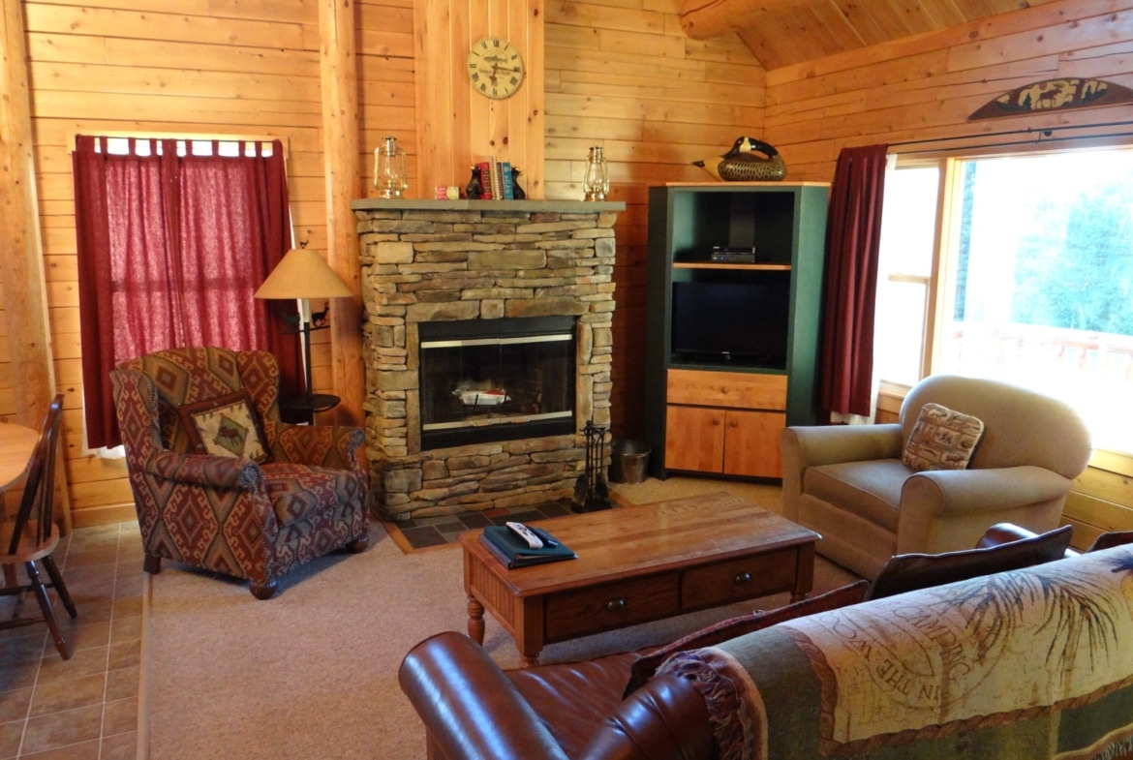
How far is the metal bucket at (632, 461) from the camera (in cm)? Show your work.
Edges: (629, 438), (629, 484)
Actual size across the view: about 27.7 cm
Apparent size = 484 - 438 = 46 px
Focal length: about 870 px
Distance = focal length * actual size / apparent size = 870 * 27.7 / 46 = 523.9 cm
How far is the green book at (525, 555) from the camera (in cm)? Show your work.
Edges: (483, 544), (574, 552)
Actual size across the view: about 29.7 cm
Apparent size = sqrt((574 - 483)^2 + (552 - 544)^2) = 91 px
Distance = focal length * actual size / apparent size = 870 * 29.7 / 91 = 283.9 cm
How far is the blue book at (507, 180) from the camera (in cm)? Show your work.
Edges: (505, 161), (508, 200)
Actual size across the view: about 20.5 cm
Apparent size = sqrt((508 - 505)^2 + (200 - 161)^2) = 39 px
Distance = focal length * actual size / apparent size = 870 * 20.5 / 39 = 457.3 cm
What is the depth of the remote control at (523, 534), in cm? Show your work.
Edges: (511, 521), (540, 548)
Actual size across the view: about 13.5 cm
Apparent size = sqrt((540 - 511)^2 + (548 - 521)^2) = 40 px
Distance = focal length * actual size / apparent size = 870 * 13.5 / 40 = 293.6 cm
